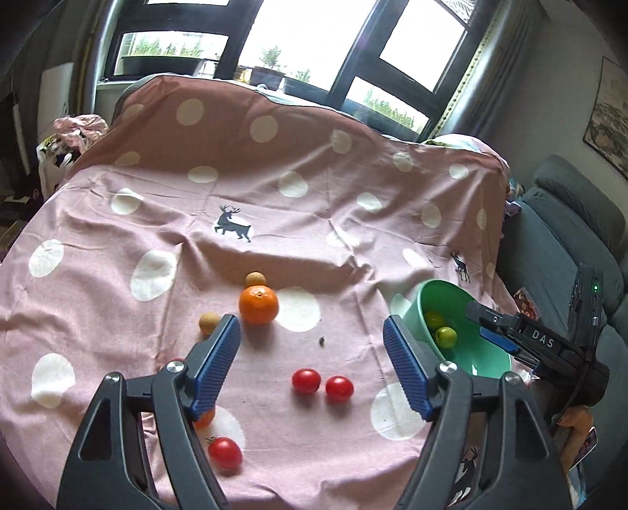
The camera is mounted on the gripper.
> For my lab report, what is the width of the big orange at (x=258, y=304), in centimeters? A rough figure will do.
It's about 4 cm across.
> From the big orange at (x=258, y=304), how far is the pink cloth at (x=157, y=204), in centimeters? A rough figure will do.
Around 24 cm, point to point.
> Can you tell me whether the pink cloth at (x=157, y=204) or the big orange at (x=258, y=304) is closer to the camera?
The big orange is closer to the camera.
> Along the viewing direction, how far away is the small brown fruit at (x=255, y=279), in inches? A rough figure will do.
Roughly 11 in.
